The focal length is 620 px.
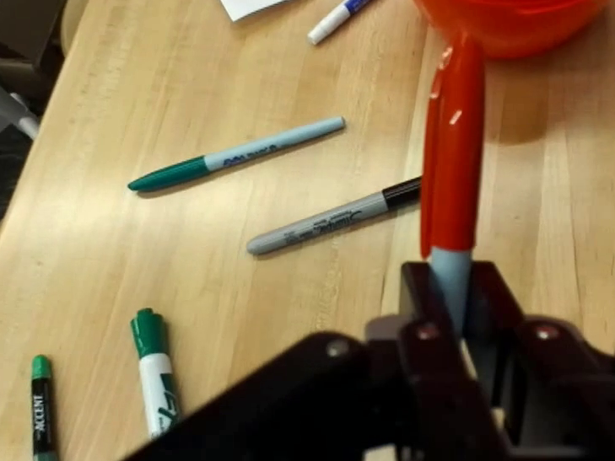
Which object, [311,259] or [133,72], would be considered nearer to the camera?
[311,259]

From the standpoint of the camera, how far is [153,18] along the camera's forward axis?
460 mm

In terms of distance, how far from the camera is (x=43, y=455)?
0.345 m

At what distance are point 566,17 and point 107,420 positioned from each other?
13.07 inches

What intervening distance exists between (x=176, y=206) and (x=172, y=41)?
128 mm

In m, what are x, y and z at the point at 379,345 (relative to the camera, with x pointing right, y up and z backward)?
(0.015, -0.024, -0.129)

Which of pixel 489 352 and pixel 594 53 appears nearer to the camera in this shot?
pixel 489 352

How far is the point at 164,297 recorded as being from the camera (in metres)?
0.380

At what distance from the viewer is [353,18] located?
41.7 cm

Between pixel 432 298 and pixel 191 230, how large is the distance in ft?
0.886

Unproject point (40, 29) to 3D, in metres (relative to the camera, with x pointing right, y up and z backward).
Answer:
(-0.677, 0.512, -1.624)

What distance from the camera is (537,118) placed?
361 mm

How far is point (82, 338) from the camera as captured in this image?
382 mm

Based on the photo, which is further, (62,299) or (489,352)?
(62,299)

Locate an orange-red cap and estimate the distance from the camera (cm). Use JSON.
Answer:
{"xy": [455, 147], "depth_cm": 14.6}

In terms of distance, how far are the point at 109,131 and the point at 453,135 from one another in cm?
33.2

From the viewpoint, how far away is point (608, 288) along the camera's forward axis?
31.9 cm

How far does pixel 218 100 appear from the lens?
41.8cm
